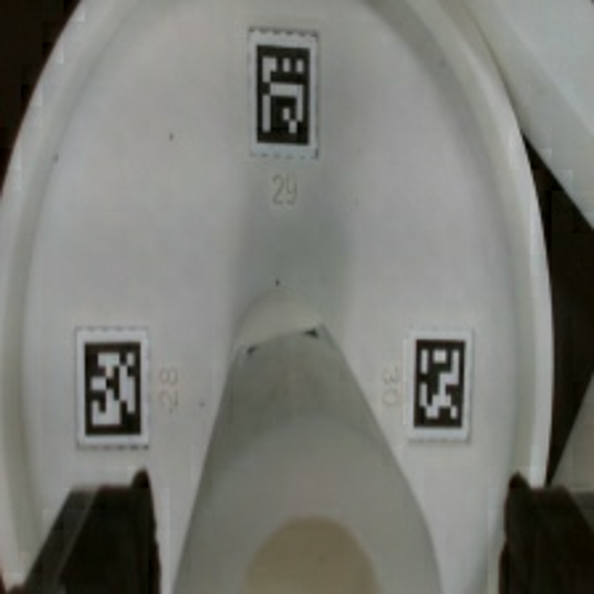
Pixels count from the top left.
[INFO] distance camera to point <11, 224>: 0.14 meters
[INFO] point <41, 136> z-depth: 0.14 meters
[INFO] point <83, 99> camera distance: 0.15 meters
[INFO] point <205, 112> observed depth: 0.15 meters
